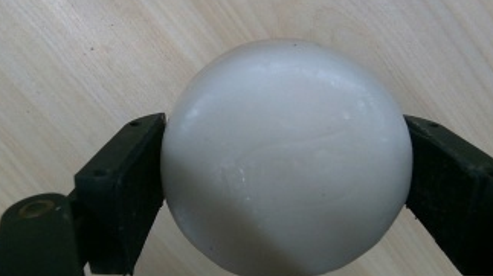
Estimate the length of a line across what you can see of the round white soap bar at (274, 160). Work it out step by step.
Actual size ~ 5.8 cm
Endpoints: (162, 160), (411, 160)
Apparent size = 411 - 162 = 249 px
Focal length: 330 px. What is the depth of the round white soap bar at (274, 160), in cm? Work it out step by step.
Distance from the camera = focal length * actual size / apparent size = 330 * 5.8 / 249 = 7.7 cm
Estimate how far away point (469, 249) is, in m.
0.069
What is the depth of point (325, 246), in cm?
7.5
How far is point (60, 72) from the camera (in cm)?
17.6
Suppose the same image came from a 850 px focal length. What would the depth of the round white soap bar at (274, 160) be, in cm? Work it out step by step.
Distance from the camera = focal length * actual size / apparent size = 850 * 5.8 / 249 = 19.8 cm
